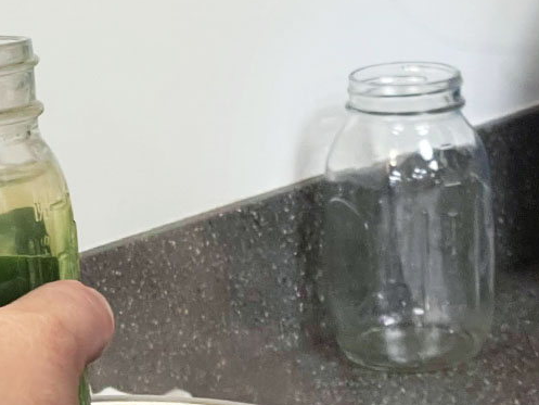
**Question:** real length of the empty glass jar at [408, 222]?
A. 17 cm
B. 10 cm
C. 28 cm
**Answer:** A. 17 cm

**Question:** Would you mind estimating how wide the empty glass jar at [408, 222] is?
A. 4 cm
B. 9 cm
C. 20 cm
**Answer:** B. 9 cm

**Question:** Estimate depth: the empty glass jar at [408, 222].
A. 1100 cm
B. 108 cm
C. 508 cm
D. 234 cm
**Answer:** B. 108 cm

